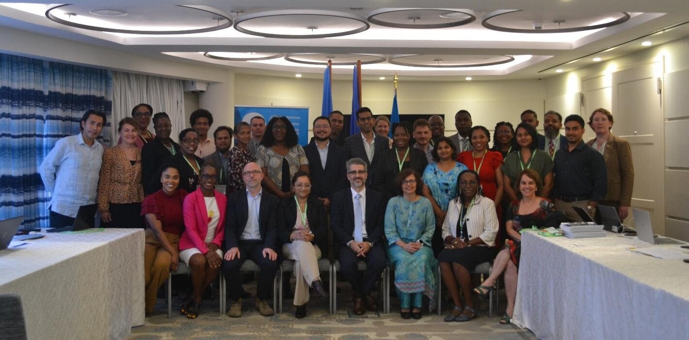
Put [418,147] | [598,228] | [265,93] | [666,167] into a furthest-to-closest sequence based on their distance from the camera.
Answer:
[265,93] > [666,167] > [418,147] > [598,228]

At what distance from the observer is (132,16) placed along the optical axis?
20.4 ft

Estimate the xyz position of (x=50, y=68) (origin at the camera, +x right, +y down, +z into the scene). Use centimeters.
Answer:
(-368, -127, 772)

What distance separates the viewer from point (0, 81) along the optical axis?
7.03 m

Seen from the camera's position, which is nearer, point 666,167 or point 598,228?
point 598,228

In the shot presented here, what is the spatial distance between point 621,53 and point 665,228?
2359mm

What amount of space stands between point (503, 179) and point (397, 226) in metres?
1.11

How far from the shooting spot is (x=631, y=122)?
8.11 meters

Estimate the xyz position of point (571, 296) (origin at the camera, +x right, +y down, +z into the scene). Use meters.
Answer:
(1.38, 0.77, 3.73)

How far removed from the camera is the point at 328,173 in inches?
236

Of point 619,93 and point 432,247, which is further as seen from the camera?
point 619,93

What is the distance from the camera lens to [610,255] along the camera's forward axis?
11.7 feet

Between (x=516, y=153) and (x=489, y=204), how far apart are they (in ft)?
2.26

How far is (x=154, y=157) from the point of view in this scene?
19.0 ft

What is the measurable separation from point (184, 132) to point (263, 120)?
1.17m

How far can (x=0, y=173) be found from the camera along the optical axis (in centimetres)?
709

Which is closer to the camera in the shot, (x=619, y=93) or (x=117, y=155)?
(x=117, y=155)

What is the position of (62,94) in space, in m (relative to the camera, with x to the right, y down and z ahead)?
(-3.62, -0.97, 7.91)

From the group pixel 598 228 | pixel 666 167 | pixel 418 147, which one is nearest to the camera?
pixel 598 228

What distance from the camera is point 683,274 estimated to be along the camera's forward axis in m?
3.04

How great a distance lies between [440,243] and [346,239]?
886 millimetres

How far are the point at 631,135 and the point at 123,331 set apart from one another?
667 cm

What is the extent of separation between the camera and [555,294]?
13.3ft
